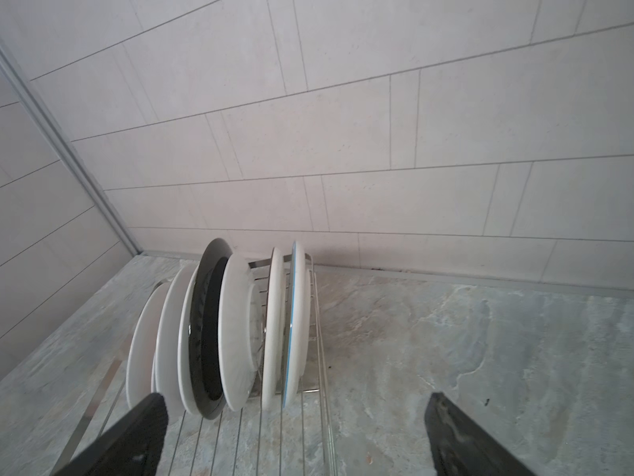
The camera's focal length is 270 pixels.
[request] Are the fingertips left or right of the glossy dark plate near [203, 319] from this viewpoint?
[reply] right
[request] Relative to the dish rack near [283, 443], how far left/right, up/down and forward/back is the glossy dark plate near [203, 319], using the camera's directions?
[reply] 0.091 m to the left, then 0.170 m up, then 0.057 m back
